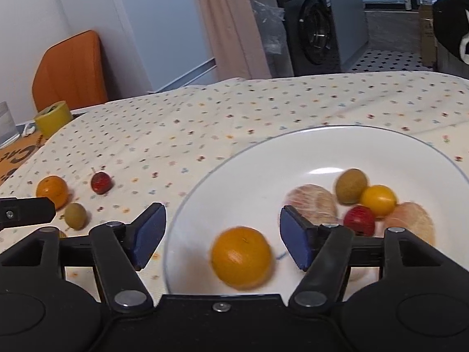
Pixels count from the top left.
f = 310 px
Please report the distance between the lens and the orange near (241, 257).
Somewhere near 17.1 centimeters.
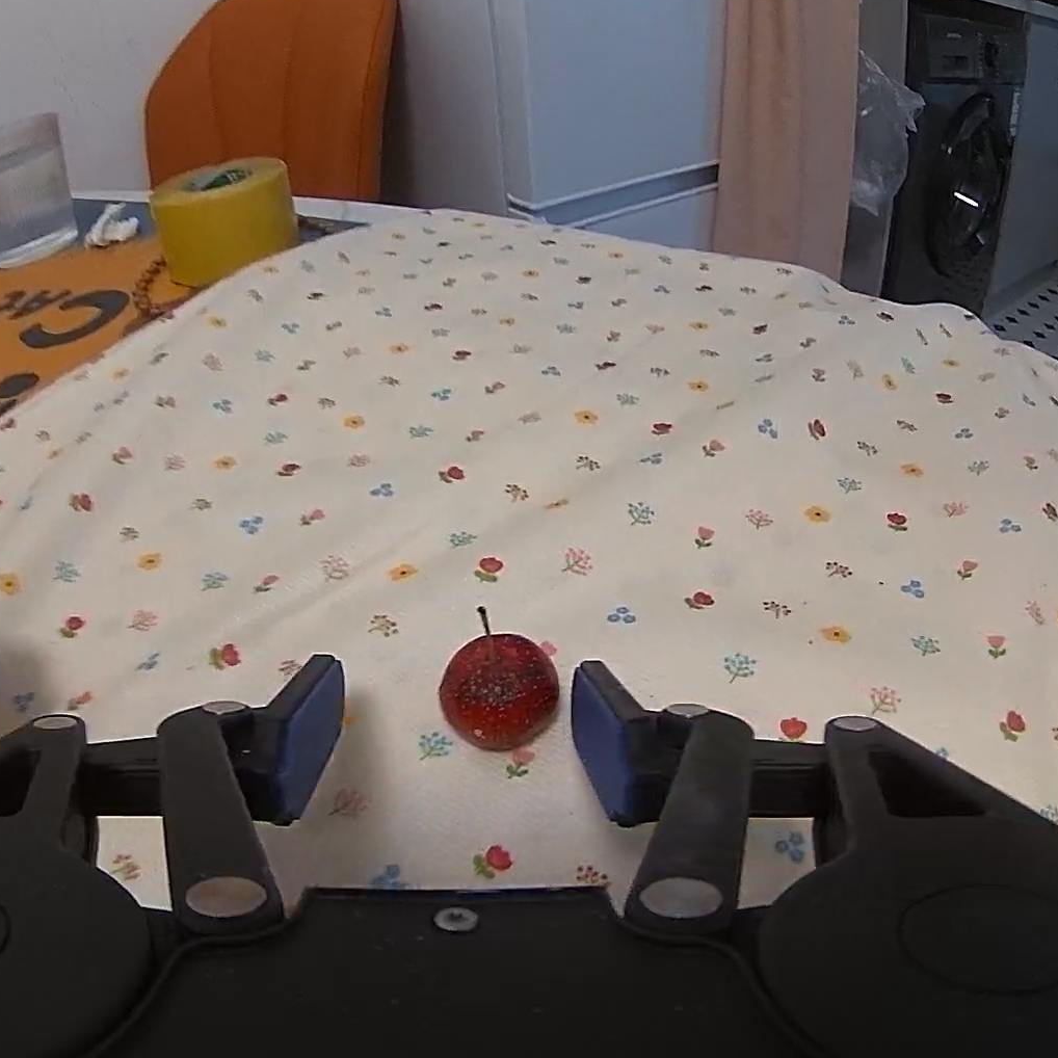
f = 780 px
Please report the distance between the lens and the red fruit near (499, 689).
Somewhere near 16.1 centimeters.
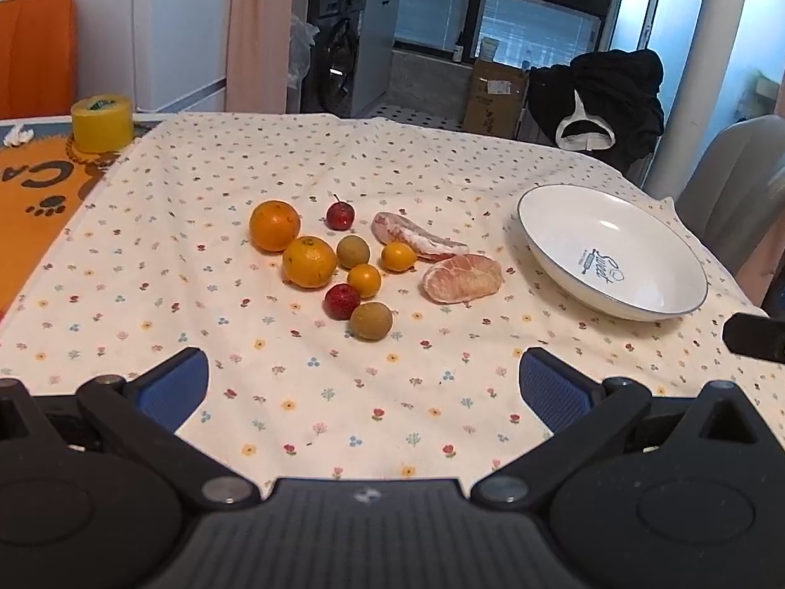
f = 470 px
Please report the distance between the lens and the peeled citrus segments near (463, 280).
Somewhere near 36.4 centimeters.
